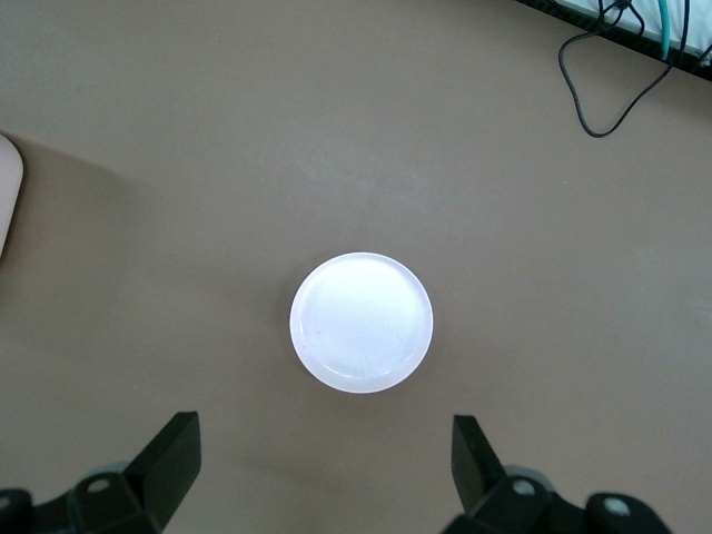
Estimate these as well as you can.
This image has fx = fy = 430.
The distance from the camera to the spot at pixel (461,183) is 0.56 meters.
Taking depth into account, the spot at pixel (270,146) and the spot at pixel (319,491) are 0.47 meters apart.
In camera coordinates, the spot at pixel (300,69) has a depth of 0.55 meters.
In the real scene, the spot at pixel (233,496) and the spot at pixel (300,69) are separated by 0.58 meters, point to point.
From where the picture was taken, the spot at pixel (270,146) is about 0.56 meters away.
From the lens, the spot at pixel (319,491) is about 0.59 meters away.
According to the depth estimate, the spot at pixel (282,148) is 0.56 meters from the camera.
